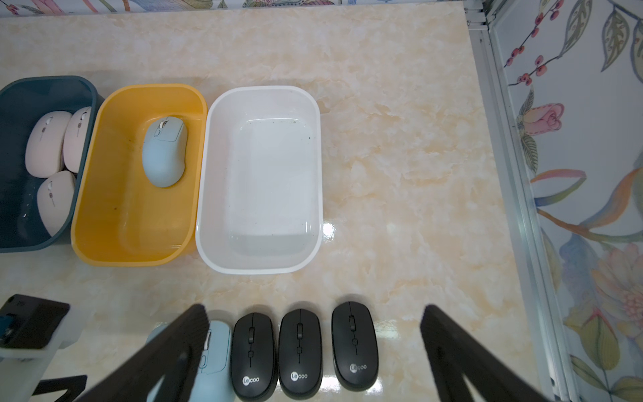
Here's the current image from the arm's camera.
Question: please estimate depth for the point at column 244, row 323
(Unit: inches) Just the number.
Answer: 12.1

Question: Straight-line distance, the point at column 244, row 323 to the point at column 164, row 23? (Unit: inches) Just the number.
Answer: 21.2

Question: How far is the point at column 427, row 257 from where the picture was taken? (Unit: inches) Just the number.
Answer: 13.6

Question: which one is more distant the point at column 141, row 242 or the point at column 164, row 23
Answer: point at column 164, row 23

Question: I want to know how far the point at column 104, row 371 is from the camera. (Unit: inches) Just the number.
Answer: 12.2

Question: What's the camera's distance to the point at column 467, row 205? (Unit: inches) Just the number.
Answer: 14.2

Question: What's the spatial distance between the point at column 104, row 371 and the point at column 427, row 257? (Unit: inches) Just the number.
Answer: 18.9

